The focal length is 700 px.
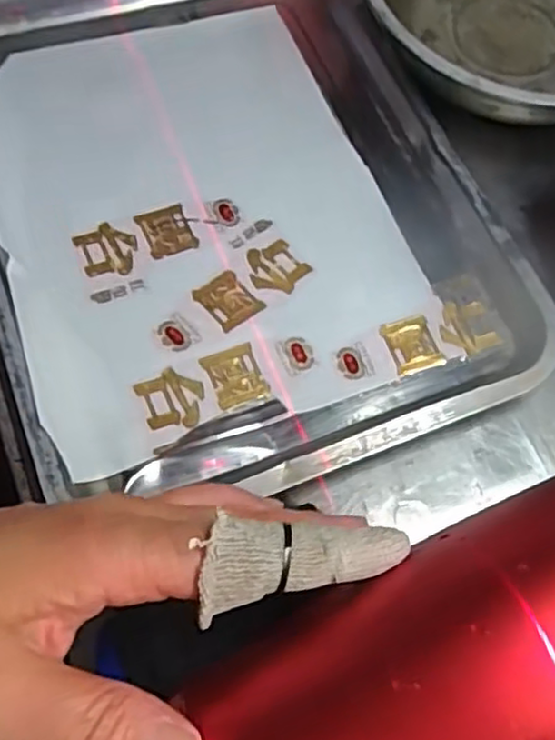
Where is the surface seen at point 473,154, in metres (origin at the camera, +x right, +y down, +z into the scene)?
(0.125, -0.136, 0.439)

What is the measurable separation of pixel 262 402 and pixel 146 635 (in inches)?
5.27

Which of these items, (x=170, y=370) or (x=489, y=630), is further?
(x=170, y=370)

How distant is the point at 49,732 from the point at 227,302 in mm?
233

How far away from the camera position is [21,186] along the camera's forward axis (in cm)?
40.1

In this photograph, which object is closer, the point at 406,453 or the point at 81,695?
the point at 81,695

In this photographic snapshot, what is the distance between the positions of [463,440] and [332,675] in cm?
17.3

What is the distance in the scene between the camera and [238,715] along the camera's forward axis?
200 mm

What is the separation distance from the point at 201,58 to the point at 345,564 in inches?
14.13

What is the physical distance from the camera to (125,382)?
1.148ft

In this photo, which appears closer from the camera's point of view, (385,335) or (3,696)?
(3,696)

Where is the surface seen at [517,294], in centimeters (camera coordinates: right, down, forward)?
(12.8, -4.0, 36.5)

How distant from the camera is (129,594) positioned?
203 mm

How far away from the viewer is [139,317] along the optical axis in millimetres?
369

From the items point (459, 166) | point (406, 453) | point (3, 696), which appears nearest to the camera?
point (3, 696)

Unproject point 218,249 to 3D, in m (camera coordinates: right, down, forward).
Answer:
(-0.030, -0.065, 0.391)

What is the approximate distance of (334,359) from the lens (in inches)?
14.21

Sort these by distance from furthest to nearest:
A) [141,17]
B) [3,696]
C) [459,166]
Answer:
[141,17] → [459,166] → [3,696]

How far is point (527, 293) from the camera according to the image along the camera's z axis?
1.185 ft

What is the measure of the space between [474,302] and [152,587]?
242 millimetres

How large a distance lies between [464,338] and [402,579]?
0.19m

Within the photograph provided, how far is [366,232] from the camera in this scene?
0.39m

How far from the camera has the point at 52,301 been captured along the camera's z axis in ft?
1.21
